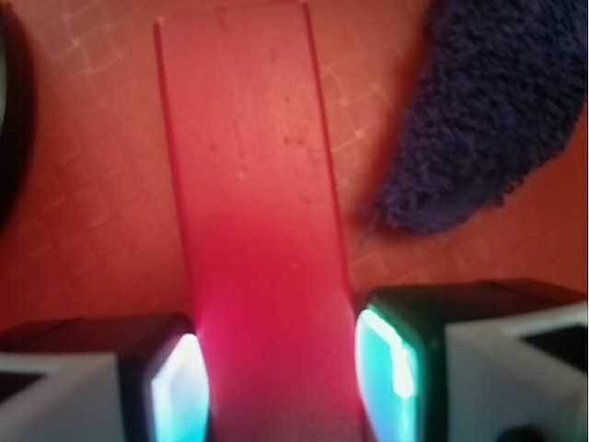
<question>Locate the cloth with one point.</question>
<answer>(487,120)</answer>
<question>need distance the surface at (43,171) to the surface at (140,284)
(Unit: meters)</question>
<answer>0.033 m</answer>
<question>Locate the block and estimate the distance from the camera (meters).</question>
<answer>(252,211), 0.062 m</answer>
